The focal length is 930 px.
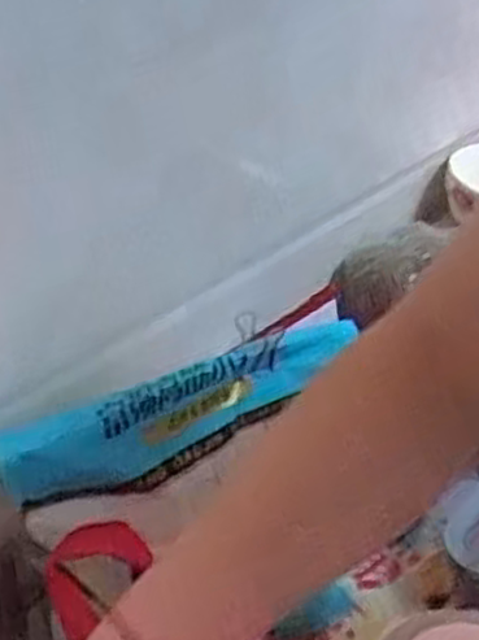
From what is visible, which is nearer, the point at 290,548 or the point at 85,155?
the point at 290,548

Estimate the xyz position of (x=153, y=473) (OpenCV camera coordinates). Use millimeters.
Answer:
(-50, 89, 546)

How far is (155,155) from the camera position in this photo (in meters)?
0.53

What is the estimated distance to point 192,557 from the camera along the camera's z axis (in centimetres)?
43.0

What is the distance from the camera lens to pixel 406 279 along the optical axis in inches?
28.19

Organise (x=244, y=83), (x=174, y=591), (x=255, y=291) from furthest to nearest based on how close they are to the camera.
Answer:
(x=255, y=291)
(x=244, y=83)
(x=174, y=591)

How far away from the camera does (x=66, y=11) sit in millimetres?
452

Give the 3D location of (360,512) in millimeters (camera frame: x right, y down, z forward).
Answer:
(53, 85, 424)

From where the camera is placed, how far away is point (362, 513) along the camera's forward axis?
0.42 m

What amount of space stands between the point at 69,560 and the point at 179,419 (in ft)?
0.33

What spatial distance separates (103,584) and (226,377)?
0.458 ft

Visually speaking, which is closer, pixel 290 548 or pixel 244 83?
pixel 290 548

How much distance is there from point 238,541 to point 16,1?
0.893ft

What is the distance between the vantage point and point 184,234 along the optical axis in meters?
0.59

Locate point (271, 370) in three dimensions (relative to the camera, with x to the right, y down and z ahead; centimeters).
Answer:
(2.0, 3.1, 58.8)

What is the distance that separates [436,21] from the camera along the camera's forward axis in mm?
755

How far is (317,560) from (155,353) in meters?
0.23

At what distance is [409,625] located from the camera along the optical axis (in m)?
0.59

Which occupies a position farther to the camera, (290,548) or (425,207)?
(425,207)

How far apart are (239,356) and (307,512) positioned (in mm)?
160

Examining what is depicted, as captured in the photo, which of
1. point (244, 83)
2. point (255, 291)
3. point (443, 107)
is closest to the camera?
point (244, 83)

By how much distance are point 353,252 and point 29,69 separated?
0.37 metres

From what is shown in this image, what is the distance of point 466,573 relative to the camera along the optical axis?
679mm
